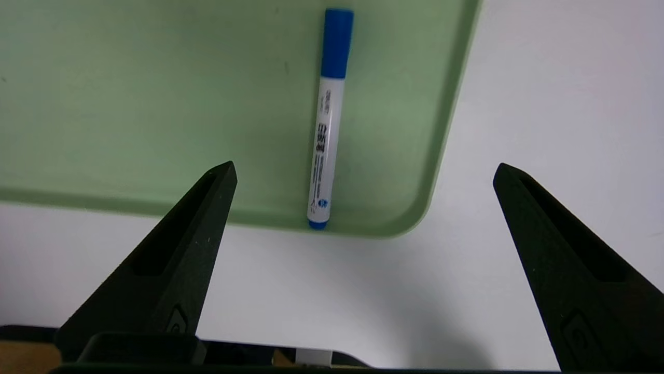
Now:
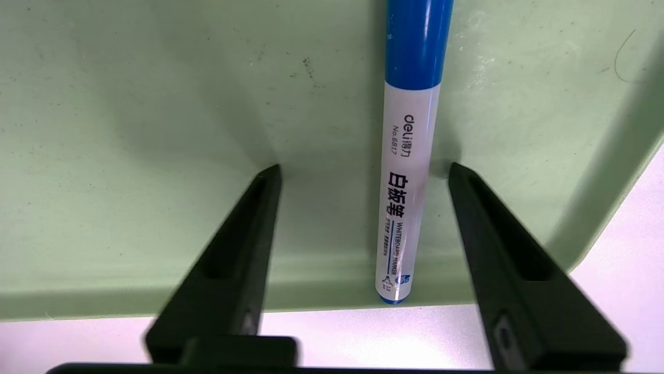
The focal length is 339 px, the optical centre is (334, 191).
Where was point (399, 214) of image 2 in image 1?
[322, 150]
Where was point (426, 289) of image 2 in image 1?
[340, 225]
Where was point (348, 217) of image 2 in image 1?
[295, 162]
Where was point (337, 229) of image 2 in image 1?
[288, 170]
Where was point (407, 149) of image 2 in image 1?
[327, 109]
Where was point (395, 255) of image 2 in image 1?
[319, 181]
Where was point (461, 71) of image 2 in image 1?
[359, 81]
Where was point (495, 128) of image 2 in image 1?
[377, 115]
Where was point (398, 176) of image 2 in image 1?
[322, 125]
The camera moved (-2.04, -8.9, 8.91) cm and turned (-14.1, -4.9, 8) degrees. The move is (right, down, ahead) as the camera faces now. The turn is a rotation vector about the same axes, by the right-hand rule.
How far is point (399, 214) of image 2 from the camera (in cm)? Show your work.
Same point in image 1: (322, 150)
Lens distortion: small
Without the rotation = (322, 150) rotated by (14.1, 4.9, -8) degrees = (339, 61)
Parallax in y = 61 - 214 = -153 px
Pixels from centre = 61 - 191 = -130 px
Depth = (focal length * move down - pixels from centre * move ahead) / parallax = (339 * (-8.9) - (-130) * 8.91) / (-153) = (-3017.1 - (-1158.3)) / (-153) = -1858.8 / (-153) = 12.1 cm
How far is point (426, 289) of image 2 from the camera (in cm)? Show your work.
Same point in image 1: (340, 225)
Lens distortion: small
Without the rotation = (340, 225) rotated by (14.1, 4.9, -8) degrees = (368, 138)
Parallax in y = 138 - 289 = -151 px
Pixels from centre = 138 - 191 = -53 px
Depth = (focal length * move down - pixels from centre * move ahead) / parallax = (339 * (-8.9) - (-53) * 8.91) / (-151) = (-3017.1 - (-472.23)) / (-151) = -2544.87 / (-151) = 16.9 cm
